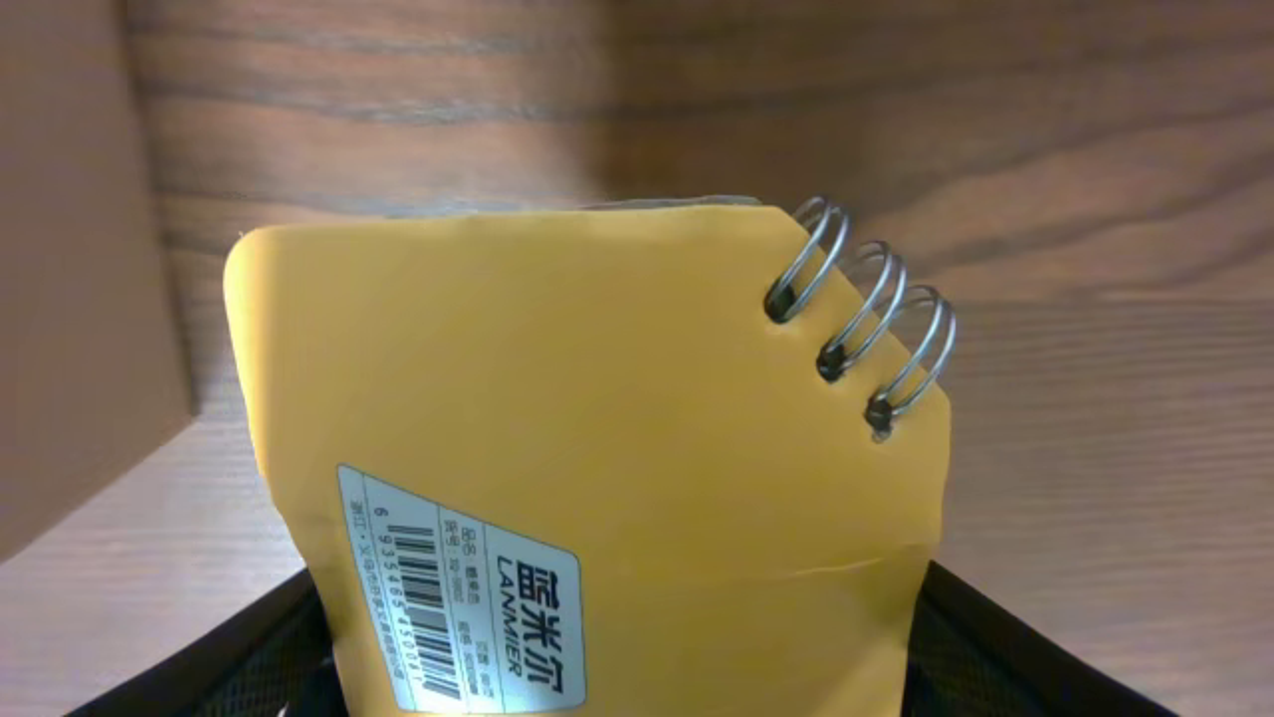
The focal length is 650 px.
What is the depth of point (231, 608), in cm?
21.8
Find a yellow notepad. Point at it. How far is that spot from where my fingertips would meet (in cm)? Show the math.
Where the fingertips would meet: at (629, 593), depth: about 9.5 cm
Yellow notepad: at (612, 518), depth: about 6.7 cm
Ahead = object depth - fingertip depth = 6.7 - 9.5 = -2.8 cm
Right of the fingertips: about -0.2 cm
Down from the fingertips: about -1.8 cm
Straight-line distance = sqrt(ahead^2 + right^2 + down^2) = sqrt((-2.8)^2 + (-0.2)^2 + (-1.8)^2) = 3.3 cm
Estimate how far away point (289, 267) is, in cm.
6.7
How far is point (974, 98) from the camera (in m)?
0.166
